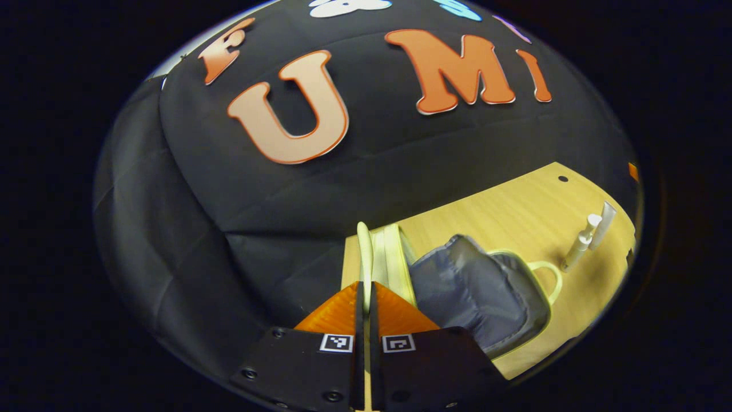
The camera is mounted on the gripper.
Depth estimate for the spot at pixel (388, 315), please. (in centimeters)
I'd estimate 8.6 centimeters.
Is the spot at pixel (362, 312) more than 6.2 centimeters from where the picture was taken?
Yes.
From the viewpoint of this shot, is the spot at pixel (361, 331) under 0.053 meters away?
No.
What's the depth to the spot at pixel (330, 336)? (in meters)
Looks like 0.061 meters.
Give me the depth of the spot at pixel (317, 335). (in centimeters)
About 6.0 centimeters from the camera.
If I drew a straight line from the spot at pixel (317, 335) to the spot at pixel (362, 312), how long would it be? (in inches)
That's roughly 1.5 inches.
